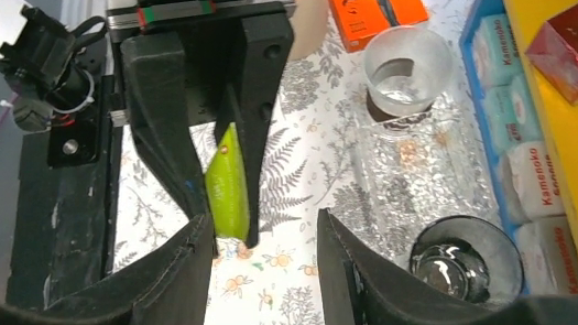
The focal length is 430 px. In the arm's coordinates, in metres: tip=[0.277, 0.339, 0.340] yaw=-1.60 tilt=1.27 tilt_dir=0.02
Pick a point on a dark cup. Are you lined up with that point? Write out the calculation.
Dark cup: pixel (465, 262)
Going straight down, the gripper lands at: (318, 303)
Error right in the picture ≈ 0.136 m
Error up in the picture ≈ 0.030 m
Picture right, in the arm's axes = (cos(yaw), sin(yaw)) = (cos(-1.60), sin(-1.60)) = (-0.029, -1.000)
Picture up, in the arm's axes = (-sin(yaw), cos(yaw)) = (1.000, -0.029)
Move = error right * picture right + error up * picture up = 0.136 * (-0.029, -1.000) + 0.030 * (1.000, -0.029) = (0.026, -0.137) m
Goal = tip + move = (0.277, 0.339) + (0.026, -0.137) = (0.303, 0.202) m
Distance to move = sqrt(0.026^2 + (-0.137)^2) = 0.139 m
Lined up (within 0.02 m)? 0.139 >= 0.02, so no
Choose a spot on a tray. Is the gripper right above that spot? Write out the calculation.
Tray: pixel (406, 162)
Going straight down, the gripper lands at: (318, 303)
Error right in the picture ≈ 0.103 m
Error up in the picture ≈ 0.147 m
Picture right, in the arm's axes = (cos(yaw), sin(yaw)) = (cos(-1.60), sin(-1.60)) = (-0.029, -1.000)
Picture up, in the arm's axes = (-sin(yaw), cos(yaw)) = (1.000, -0.029)
Move = error right * picture right + error up * picture up = 0.103 * (-0.029, -1.000) + 0.147 * (1.000, -0.029) = (0.144, -0.107) m
Goal = tip + move = (0.277, 0.339) + (0.144, -0.107) = (0.421, 0.232) m
Distance to move = sqrt(0.144^2 + (-0.107)^2) = 0.179 m
Lined up (within 0.02 m)? 0.179 >= 0.02, so no
